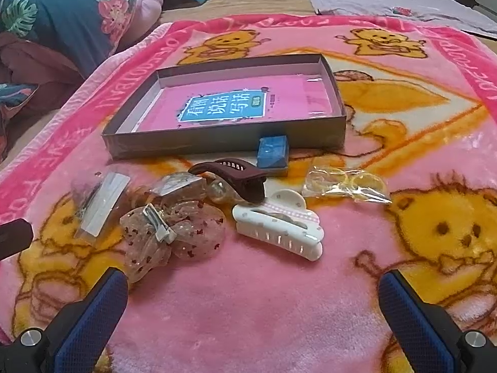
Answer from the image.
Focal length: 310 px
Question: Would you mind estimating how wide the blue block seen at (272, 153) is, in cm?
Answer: 3.2 centimetres

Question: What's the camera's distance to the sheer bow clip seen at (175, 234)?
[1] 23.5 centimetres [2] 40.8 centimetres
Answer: 1

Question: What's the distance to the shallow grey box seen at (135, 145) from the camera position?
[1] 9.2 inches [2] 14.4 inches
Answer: 2

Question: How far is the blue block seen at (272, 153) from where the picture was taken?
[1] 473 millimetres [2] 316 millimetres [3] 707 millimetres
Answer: 2

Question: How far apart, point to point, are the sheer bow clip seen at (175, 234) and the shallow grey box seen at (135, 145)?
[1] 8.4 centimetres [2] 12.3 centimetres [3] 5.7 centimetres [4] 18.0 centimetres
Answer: 4

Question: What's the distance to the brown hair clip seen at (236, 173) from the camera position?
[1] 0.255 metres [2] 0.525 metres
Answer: 1

